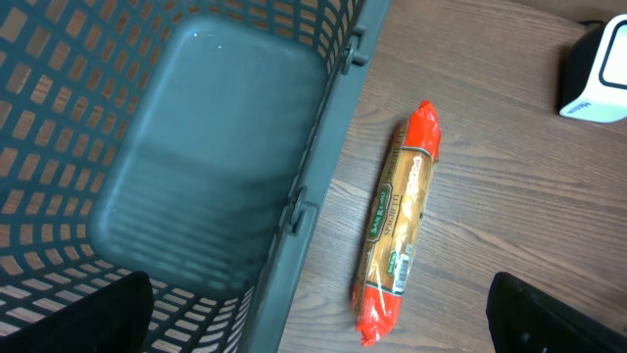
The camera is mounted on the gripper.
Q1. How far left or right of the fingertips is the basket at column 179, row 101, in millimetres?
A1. Roughly 188 mm left for the basket at column 179, row 101.

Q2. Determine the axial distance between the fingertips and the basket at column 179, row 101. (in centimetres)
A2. About 37.0 cm.

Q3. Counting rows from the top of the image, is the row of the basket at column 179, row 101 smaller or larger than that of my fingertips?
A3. The row number is smaller for the basket at column 179, row 101.

